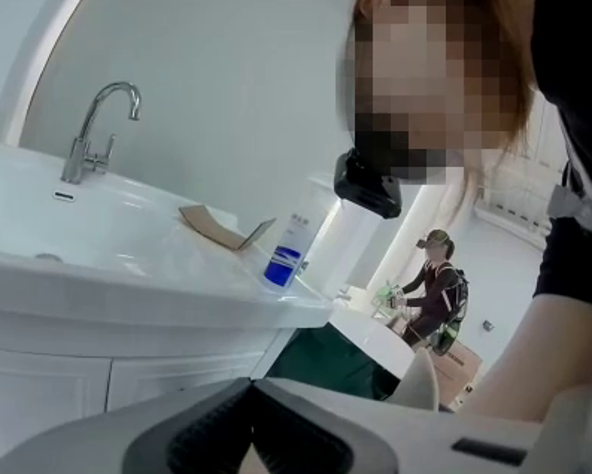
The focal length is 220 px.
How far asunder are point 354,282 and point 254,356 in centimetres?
178.2

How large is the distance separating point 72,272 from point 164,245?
0.34 m

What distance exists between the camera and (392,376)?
68.1cm

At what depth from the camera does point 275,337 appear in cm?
42.3

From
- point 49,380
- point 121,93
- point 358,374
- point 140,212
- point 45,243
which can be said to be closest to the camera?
point 49,380

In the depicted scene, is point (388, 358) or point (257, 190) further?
point (257, 190)

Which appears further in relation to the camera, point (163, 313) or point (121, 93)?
point (121, 93)

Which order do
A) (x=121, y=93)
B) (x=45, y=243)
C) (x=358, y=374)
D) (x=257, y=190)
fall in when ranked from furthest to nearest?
(x=257, y=190), (x=358, y=374), (x=121, y=93), (x=45, y=243)

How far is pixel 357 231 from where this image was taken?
1.43 m

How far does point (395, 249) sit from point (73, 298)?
2441 mm

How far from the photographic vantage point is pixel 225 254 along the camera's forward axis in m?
0.51

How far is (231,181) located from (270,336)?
0.72 m

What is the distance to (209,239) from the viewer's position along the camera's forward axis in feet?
1.81

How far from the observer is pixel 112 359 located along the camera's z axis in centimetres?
21.3

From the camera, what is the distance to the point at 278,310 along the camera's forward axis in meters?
0.33

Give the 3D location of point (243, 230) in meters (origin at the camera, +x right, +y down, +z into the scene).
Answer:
(-0.251, -0.036, 1.074)

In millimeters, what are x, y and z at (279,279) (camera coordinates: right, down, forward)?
(-31, 82, 429)

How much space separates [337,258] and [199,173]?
3.200 feet

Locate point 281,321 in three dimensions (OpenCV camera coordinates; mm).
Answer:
(-21, 136, 347)

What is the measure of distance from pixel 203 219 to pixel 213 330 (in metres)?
0.38

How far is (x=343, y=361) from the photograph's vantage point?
77.3cm

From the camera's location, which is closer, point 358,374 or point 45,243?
point 45,243

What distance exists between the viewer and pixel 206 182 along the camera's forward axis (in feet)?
2.82
